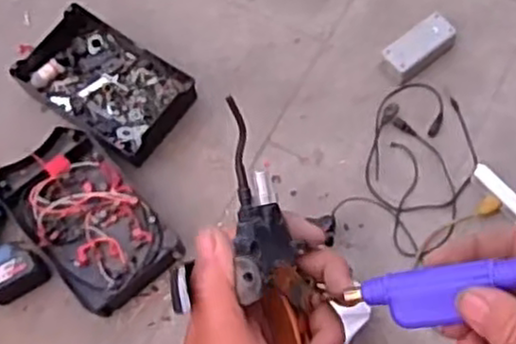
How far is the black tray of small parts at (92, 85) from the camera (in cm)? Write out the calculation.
Endpoints: (42, 39), (171, 130)
Actual size ≈ 33.1 cm
Size in pixels = sqrt((171 - 42)^2 + (130 - 39)^2) = 158 px
Focal length ≈ 710 px
Distance from the camera = focal length * actual size / size in pixels = 710 * 33.1 / 158 = 148.7 cm
